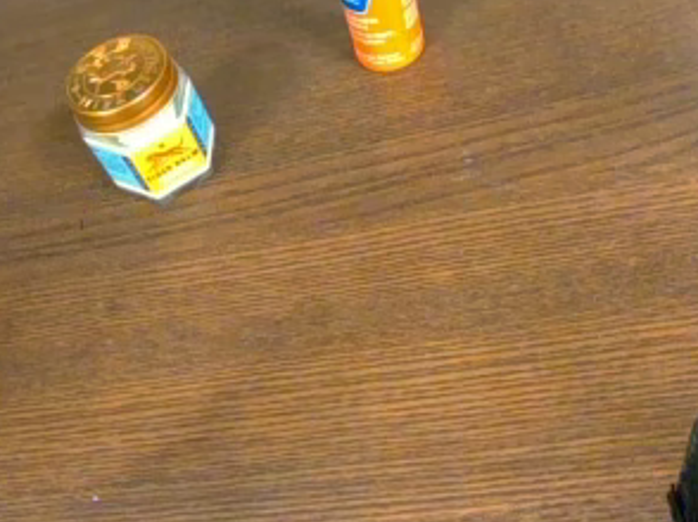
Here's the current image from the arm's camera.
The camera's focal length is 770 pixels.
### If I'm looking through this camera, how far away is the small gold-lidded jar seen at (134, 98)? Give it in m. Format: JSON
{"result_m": 0.261}

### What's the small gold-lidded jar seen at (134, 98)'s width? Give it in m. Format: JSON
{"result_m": 0.043}

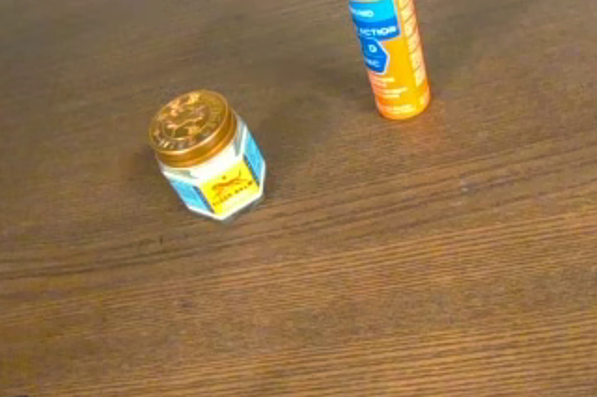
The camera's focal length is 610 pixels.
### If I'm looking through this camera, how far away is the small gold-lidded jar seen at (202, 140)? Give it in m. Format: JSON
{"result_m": 0.261}

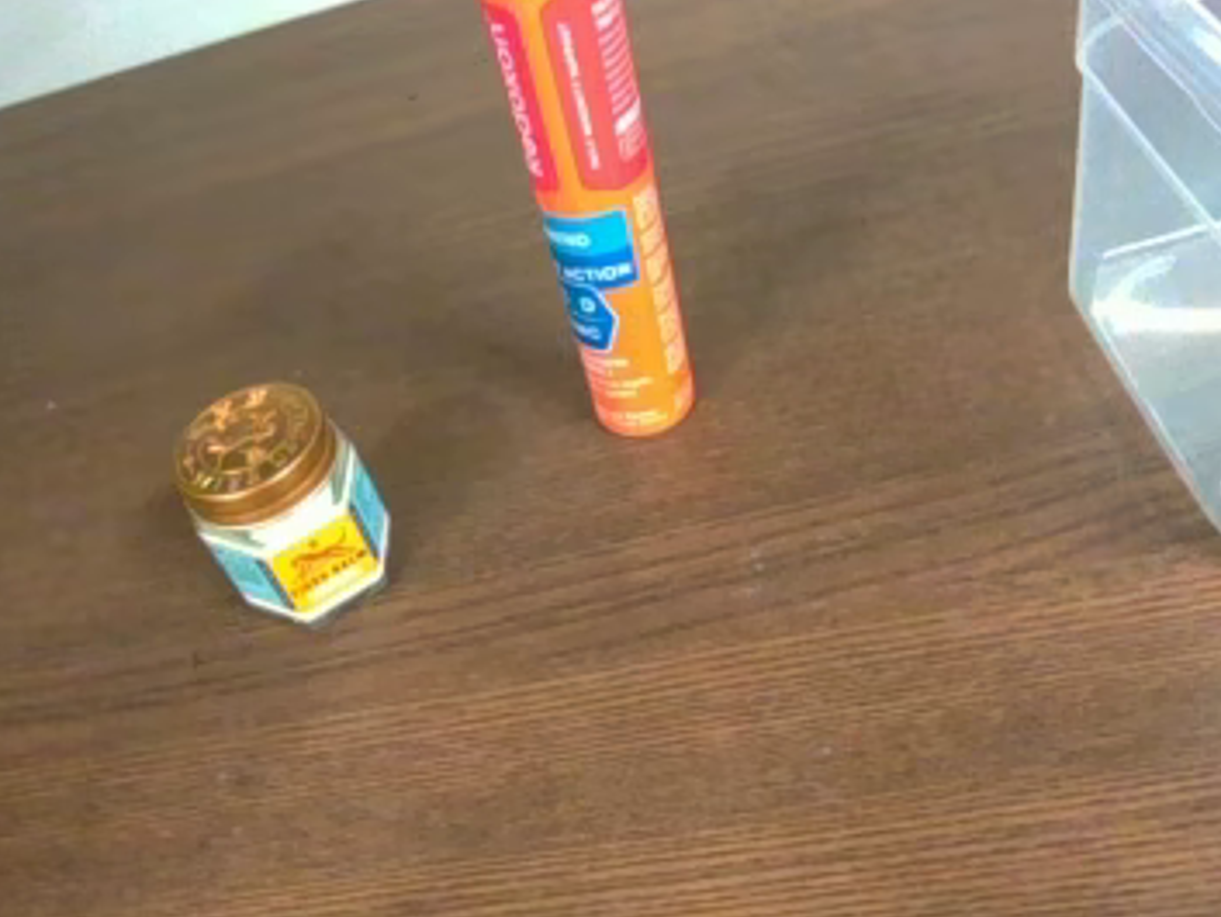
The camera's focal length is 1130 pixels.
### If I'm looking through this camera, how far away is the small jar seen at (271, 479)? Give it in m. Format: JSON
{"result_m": 0.260}

